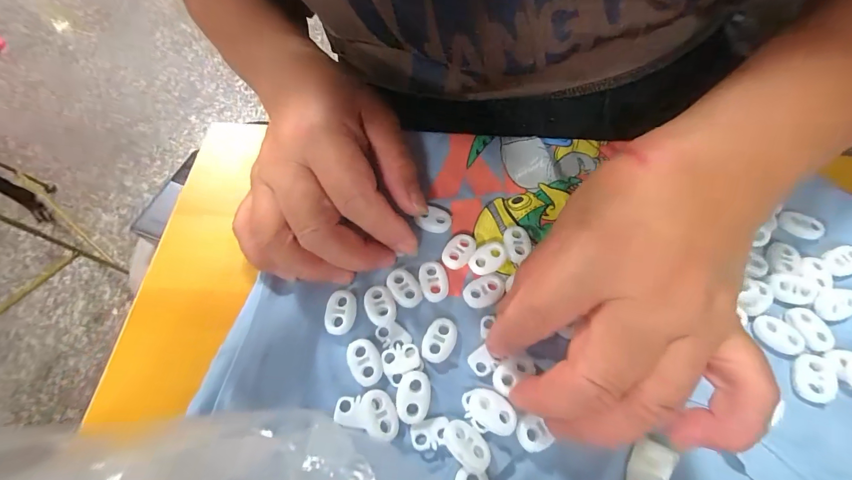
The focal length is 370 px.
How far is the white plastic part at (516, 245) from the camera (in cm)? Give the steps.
Edges: (517, 225), (517, 265)
True size ≈ 2.2 cm
Size in the image = 265 − 225 = 40 px
Depth = focal length × true size ÷ size in the image = 370 × 2.2 ÷ 40 = 20.4 cm
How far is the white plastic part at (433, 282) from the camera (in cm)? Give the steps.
Edges: (433, 261), (434, 302)
True size ≈ 2.2 cm
Size in the image = √((434 − 433)² + (302 − 261)²) = 41 px
Depth = focal length × true size ÷ size in the image = 370 × 2.2 ÷ 41 = 19.9 cm
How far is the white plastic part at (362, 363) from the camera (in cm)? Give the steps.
Edges: (364, 338), (364, 387)
True size ≈ 2.3 cm
Size in the image = 387 − 338 = 49 px
Depth = focal length × true size ÷ size in the image = 370 × 2.3 ÷ 49 = 17.4 cm
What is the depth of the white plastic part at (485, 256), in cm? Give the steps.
Edges: (469, 267), (504, 249)
True size ≈ 2.2 cm
Size in the image = √((504 − 469)² + (267 − 249)²) = 39 px
Depth = focal length × true size ÷ size in the image = 370 × 2.2 ÷ 39 = 20.9 cm
